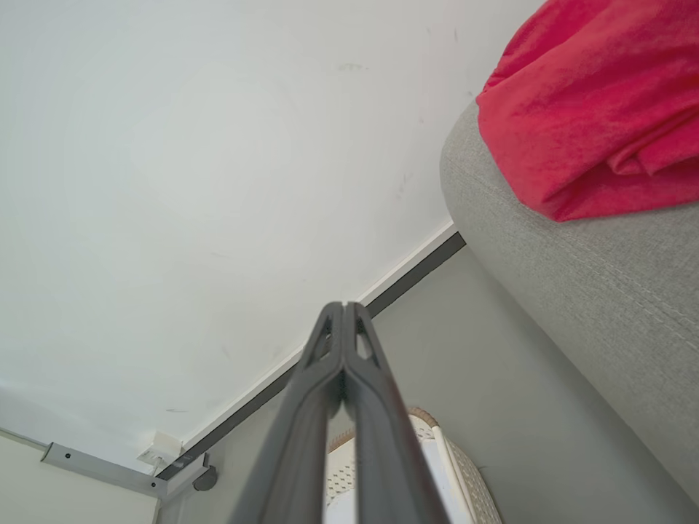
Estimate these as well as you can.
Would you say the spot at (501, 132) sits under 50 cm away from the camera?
yes
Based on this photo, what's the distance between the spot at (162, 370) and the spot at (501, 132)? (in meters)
0.911
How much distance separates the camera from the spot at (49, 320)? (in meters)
0.747
